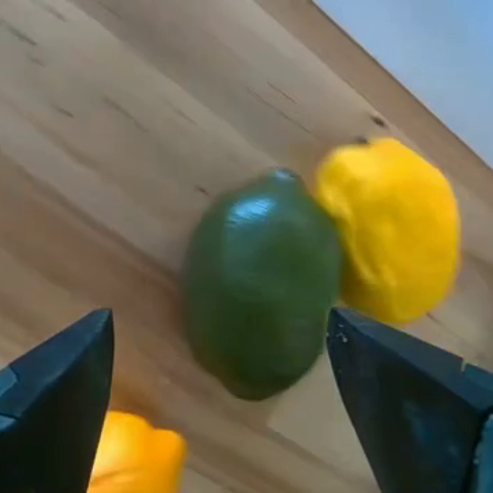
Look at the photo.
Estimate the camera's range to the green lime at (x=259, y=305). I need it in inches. Roughly 5.4 in
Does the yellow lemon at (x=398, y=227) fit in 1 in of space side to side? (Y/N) N
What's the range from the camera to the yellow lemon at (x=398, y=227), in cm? Roughly 14.3 cm
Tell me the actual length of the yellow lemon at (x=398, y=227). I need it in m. Roughly 0.064 m
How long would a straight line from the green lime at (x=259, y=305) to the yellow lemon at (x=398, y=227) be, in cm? Roughly 5.1 cm
